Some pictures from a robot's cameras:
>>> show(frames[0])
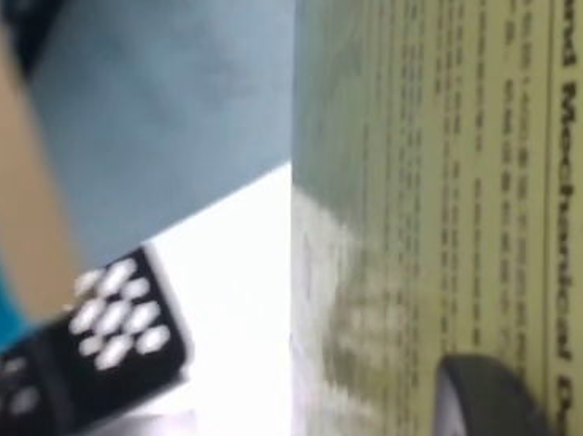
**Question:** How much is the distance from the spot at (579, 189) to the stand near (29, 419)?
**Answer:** 38.4 centimetres

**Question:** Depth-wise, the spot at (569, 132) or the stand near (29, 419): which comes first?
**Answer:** the spot at (569, 132)

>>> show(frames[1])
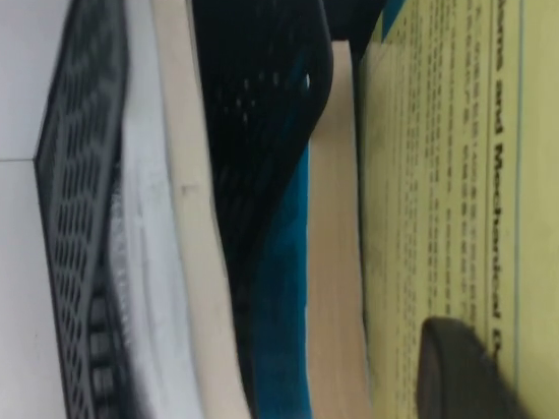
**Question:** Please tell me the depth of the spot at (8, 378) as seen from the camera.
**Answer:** 40.8 centimetres

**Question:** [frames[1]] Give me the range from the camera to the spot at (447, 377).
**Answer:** 8.7 centimetres

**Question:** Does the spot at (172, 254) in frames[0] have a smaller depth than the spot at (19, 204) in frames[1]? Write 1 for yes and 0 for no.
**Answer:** 0

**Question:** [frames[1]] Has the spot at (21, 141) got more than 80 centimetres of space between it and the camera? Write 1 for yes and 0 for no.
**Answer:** 0

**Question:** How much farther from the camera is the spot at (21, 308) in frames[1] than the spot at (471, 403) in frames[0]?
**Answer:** 33.1 centimetres

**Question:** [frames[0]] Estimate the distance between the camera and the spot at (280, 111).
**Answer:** 40.1 centimetres

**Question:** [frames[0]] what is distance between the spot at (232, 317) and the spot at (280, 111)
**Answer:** 29.3 centimetres

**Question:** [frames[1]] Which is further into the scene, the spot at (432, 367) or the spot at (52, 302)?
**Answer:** the spot at (52, 302)

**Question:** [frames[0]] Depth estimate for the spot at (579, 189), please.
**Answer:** 10.1 centimetres

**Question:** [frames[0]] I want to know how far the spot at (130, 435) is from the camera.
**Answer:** 48.9 centimetres

